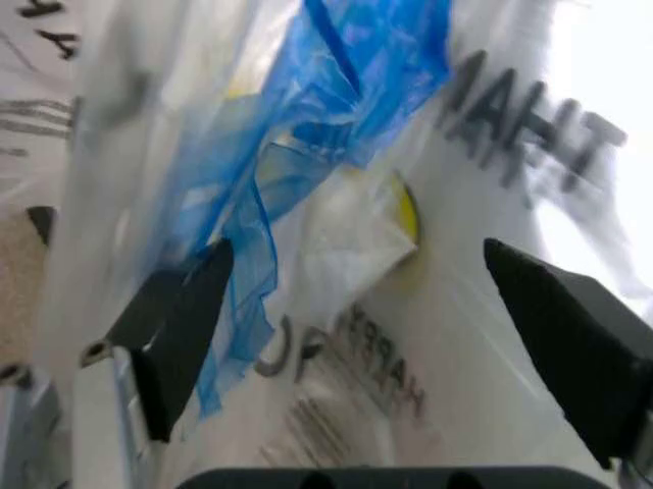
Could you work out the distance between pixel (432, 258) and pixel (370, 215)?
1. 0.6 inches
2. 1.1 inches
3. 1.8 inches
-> 3
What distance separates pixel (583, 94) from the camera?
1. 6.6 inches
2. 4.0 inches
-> 1
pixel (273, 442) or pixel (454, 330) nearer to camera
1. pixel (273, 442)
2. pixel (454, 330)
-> 2
